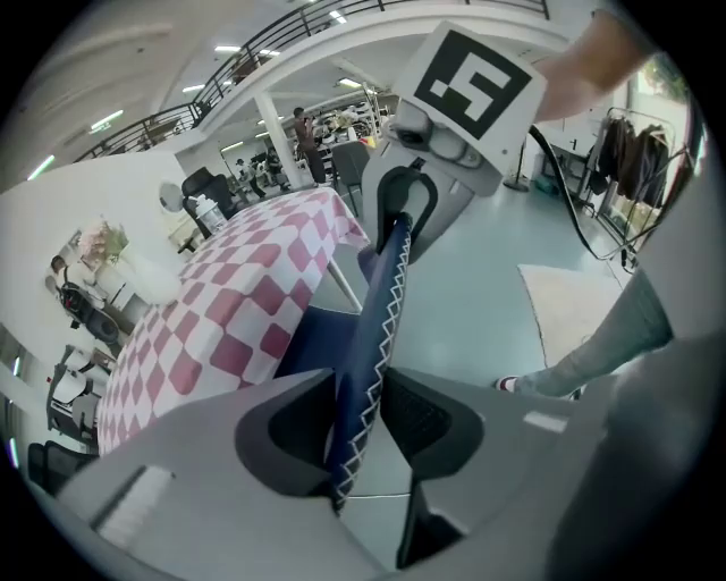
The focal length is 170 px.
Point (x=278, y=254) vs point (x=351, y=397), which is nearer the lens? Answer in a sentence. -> The nearer one is point (x=351, y=397).
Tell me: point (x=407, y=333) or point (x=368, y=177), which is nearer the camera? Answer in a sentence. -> The closer one is point (x=368, y=177).
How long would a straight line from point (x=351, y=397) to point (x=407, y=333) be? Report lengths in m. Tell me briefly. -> About 0.900 meters apart.
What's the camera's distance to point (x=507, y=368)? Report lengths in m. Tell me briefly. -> About 0.643 meters from the camera.
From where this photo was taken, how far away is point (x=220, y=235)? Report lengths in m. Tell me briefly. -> About 0.559 meters.
